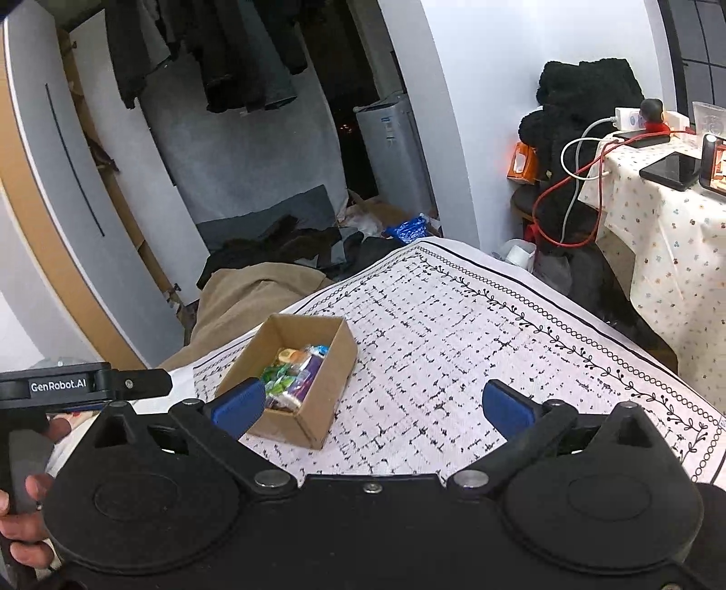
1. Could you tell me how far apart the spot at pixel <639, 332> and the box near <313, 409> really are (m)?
1.058 meters
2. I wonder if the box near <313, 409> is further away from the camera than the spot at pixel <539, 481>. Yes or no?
Yes
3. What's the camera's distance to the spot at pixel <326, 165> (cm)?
207.1 centimeters
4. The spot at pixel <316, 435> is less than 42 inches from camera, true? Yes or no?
Yes
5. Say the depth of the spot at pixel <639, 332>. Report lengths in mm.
865 millimeters
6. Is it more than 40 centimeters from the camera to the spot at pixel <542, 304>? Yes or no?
Yes
